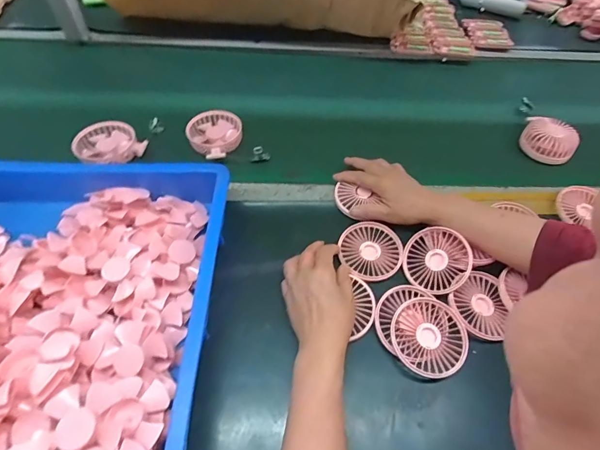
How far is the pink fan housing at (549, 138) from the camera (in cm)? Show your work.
Opposite edges: (518, 141), (580, 141)
Physical span ≈ 11.2 cm
Span in the image = 580 − 518 = 62 px
Focal length ≈ 370 px
Depth = focal length × physical span / span in the image = 370 × 11.2 / 62 = 66.8 cm
